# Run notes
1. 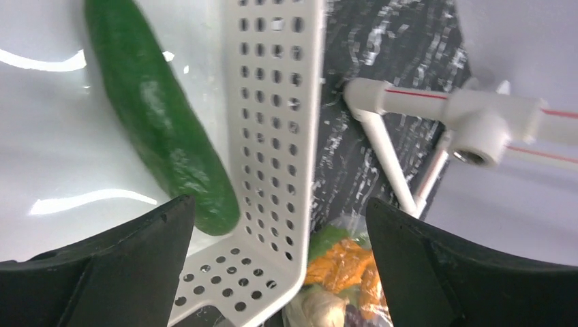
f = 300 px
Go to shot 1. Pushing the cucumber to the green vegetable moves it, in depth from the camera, farther
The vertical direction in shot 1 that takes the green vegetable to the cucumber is up.
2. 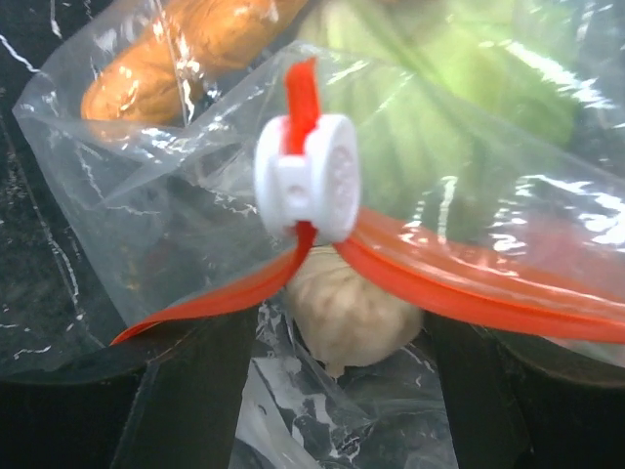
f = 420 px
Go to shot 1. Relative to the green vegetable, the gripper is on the left.
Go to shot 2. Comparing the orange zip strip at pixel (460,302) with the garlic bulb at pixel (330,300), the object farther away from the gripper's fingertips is the orange zip strip.
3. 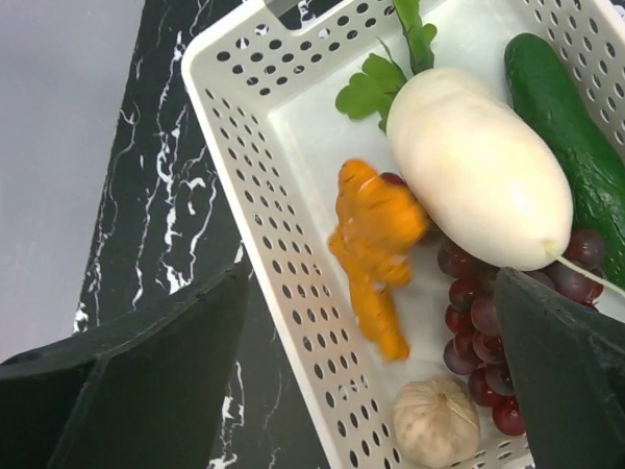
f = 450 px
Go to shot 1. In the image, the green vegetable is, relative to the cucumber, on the right.
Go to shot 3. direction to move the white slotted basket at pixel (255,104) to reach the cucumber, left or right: right
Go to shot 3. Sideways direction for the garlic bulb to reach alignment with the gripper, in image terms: left.
